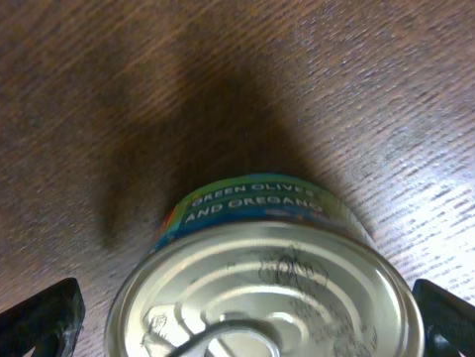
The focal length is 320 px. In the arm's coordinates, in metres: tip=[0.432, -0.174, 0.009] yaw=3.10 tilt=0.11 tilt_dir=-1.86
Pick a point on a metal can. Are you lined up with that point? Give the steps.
Metal can: pixel (273, 262)
Spot straight below the gripper: (246, 295)
Offset right in the picture: about 0.005 m
Offset up in the picture: about 0.023 m
Picture right, in the arm's axes = (cos(yaw), sin(yaw)) = (cos(3.10), sin(3.10)) = (-0.999, 0.042)
Picture up, in the arm's axes = (-sin(yaw), cos(yaw)) = (-0.042, -0.999)
Move = offset right * picture right + offset up * picture up = 0.005 * (-0.999, 0.042) + 0.023 * (-0.042, -0.999) = (-0.006, -0.023) m
New position = tip + move = (0.432, -0.174) + (-0.006, -0.023) = (0.426, -0.197) m
Distance to move = sqrt((-0.006)^2 + (-0.023)^2) = 0.024 m
Lined up (within 0.02 m)? 0.024 >= 0.02, so no
